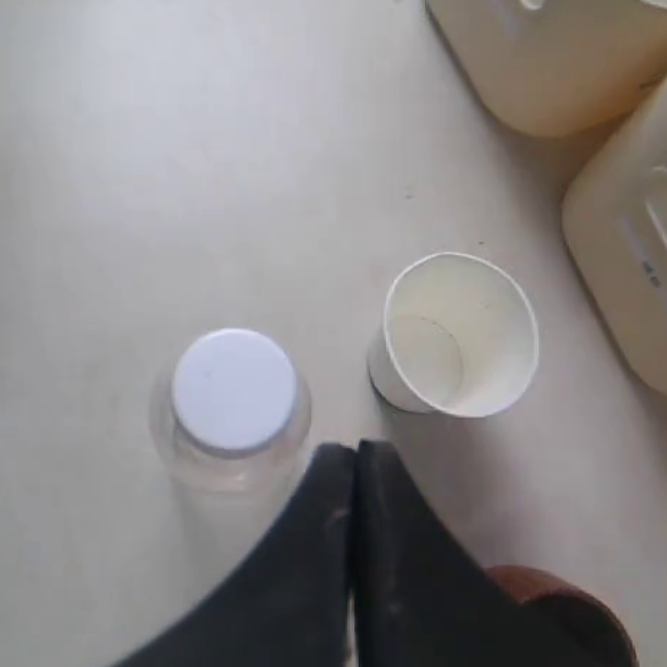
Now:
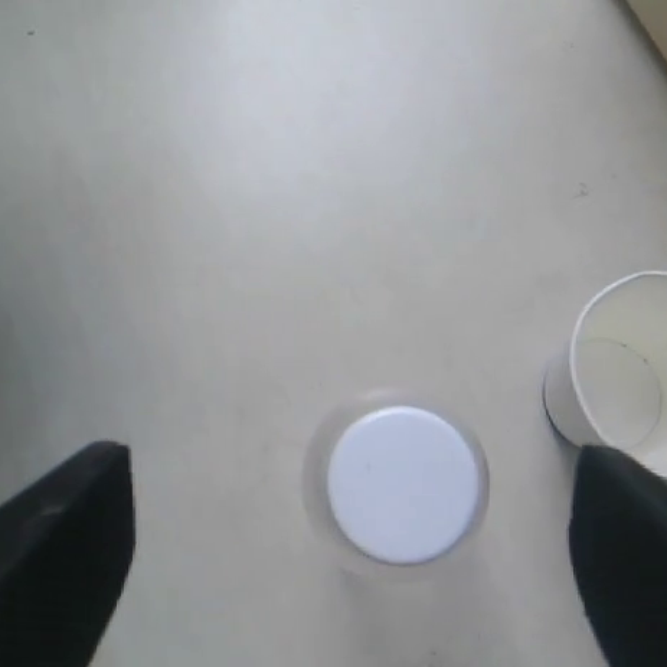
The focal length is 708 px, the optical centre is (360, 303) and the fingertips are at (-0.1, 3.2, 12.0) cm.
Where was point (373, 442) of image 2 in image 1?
[213, 356]
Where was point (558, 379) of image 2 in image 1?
[377, 346]
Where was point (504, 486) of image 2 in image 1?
[327, 433]
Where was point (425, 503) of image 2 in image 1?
[254, 402]
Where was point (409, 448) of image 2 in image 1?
[242, 360]
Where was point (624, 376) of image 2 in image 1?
[434, 348]
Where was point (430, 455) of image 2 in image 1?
[259, 367]
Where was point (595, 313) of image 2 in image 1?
[405, 285]
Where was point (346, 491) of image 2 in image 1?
[188, 392]
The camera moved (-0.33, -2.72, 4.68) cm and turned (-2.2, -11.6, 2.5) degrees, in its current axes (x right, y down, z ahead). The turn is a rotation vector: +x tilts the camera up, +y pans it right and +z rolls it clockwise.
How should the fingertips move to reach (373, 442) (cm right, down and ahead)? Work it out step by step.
In image 1: (213, 356)
Lens distortion: small
With the camera's turn undone = (213, 356) rotated by (2.2, 11.6, -2.5) degrees = (360, 331)
Disparity in y = 331 - 442 = -111 px
Pixels from centre = 331 - 303 = 28 px
Depth = (focal length * move down - pixels from centre * move ahead) / disparity = (708 * (-2.72) - 28 * 4.68) / (-111) = (-1925.76 - 131.04) / (-111) = -2056.8 / (-111) = 18.5 cm
Right of the camera = (x - centre x) * depth / focal length = (373 - 360) * 18.5 / 708 = 0.3 cm
Down from the camera = (y - centre y) * depth / focal length = (442 - 303) * 18.5 / 708 = 3.6 cm
Offset = (right, down, depth) - fingertips = (0.3, 3.6, 18.5) - (-0.1, 3.2, 12.0) = (0.4, 0.4, 6.5) cm
If I closed now, would that point be between the fingertips? no
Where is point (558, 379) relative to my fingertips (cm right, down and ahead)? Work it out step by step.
In image 1: (377, 346)
Lens distortion: small
With the camera's turn undone = (377, 346) rotated by (2.2, 11.6, -2.5) degrees = (524, 315)
Disparity in y = 315 - 379 = -64 px
Pixels from centre = 315 - 303 = 12 px
Depth = (focal length * move down - pixels from centre * move ahead) / disparity = (708 * (-2.72) - 12 * 4.68) / (-64) = (-1925.76 - 56.16) / (-64) = -1981.92 / (-64) = 31.0 cm
Right of the camera = (x - centre x) * depth / focal length = (558 - 360) * 31.0 / 708 = 8.7 cm
Down from the camera = (y - centre y) * depth / focal length = (379 - 303) * 31.0 / 708 = 3.3 cm
Offset = (right, down, depth) - fingertips = (8.7, 3.3, 31.0) - (-0.1, 3.2, 12.0) = (8.8, 0.1, 19.0) cm
If I closed now, would that point be between the fingertips? no
